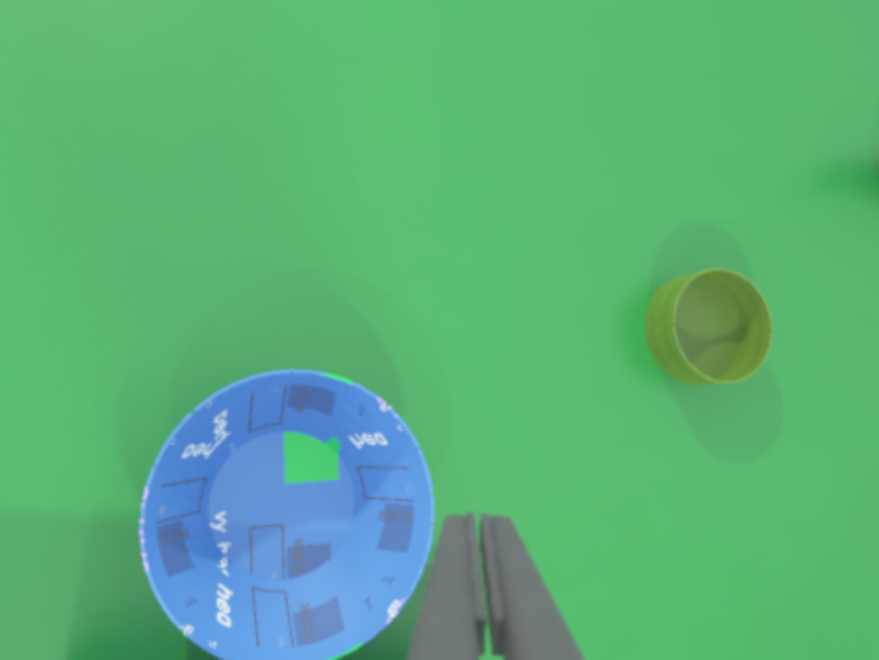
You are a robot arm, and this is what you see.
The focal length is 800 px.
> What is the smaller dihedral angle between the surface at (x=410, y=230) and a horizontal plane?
0°
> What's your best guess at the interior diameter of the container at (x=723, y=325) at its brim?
3 inches
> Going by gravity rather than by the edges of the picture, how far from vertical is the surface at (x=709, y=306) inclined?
90°
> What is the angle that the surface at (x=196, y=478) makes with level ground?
54°
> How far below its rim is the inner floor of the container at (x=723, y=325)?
1 inch
